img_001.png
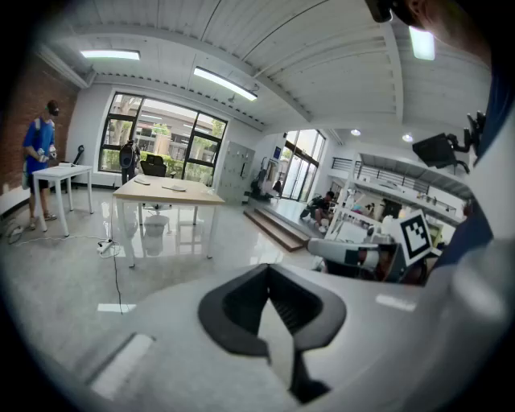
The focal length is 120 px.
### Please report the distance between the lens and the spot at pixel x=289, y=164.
17.9 feet

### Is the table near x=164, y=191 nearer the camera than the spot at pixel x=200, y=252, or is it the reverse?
the table near x=164, y=191

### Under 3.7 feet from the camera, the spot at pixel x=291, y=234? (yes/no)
no

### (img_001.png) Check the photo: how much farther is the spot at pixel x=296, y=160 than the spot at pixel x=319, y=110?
12.1 feet

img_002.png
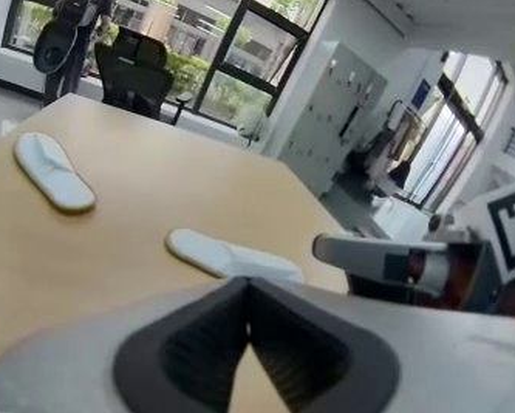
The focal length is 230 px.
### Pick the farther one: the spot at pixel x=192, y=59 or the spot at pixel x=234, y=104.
the spot at pixel x=234, y=104

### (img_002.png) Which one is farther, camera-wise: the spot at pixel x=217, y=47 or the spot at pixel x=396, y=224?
the spot at pixel x=396, y=224

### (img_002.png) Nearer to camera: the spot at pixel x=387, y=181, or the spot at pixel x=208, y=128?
the spot at pixel x=208, y=128

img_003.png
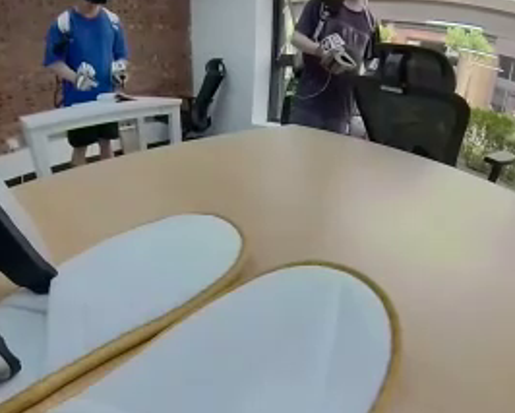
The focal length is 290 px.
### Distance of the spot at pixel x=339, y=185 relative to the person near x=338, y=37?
4.5 feet

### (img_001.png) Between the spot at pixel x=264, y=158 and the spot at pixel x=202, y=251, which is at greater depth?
the spot at pixel x=264, y=158

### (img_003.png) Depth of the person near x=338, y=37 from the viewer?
4.7 feet

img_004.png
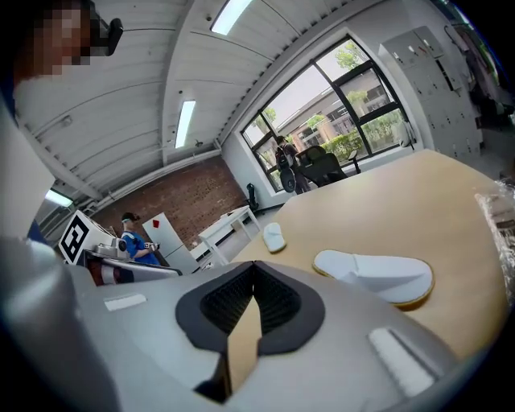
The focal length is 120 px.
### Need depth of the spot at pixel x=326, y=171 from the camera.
3.8 feet

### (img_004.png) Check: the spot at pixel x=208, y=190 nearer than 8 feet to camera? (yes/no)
no

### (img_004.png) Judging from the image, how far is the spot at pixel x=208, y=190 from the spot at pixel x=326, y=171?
10.5 feet

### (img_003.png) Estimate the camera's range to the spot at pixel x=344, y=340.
0.4 feet

